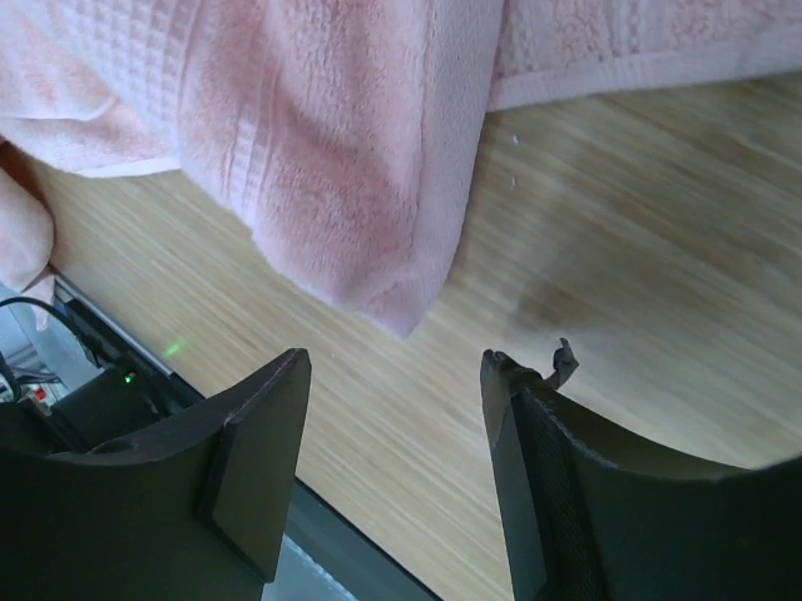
Prompt: In this picture, the towel near x=323, y=118 is left of the gripper or right?
a: right
b: left
Response: b

Prompt: How far must you still advance to be level with the towel near x=323, y=118?
a: 3.7 centimetres
b: 1.9 centimetres
c: 1.0 centimetres
Response: a

